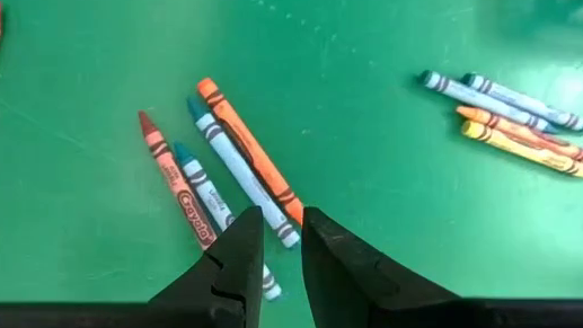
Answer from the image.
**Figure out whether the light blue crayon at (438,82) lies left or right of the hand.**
In this image, the light blue crayon at (438,82) sits on the gripper's right.

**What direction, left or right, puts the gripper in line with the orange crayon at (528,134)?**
For alignment with the orange crayon at (528,134), the direction of travel is right.

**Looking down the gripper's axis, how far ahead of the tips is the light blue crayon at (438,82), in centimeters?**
The gripper's remaining advance to be level with the light blue crayon at (438,82) is 11.2 cm.

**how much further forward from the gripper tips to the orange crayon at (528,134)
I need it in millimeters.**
The approach depth from the fingertips to the orange crayon at (528,134) is about 108 mm.

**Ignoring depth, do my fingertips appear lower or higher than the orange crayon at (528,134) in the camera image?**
The fingertips are lower in the camera image.

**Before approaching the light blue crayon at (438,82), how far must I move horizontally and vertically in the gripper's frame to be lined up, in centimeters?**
To center the light blue crayon at (438,82) on the tool axis, the gripper moves 9.3 cm right and 2.7 cm up.

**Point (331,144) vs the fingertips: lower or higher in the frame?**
Point (331,144) is higher in the frame.

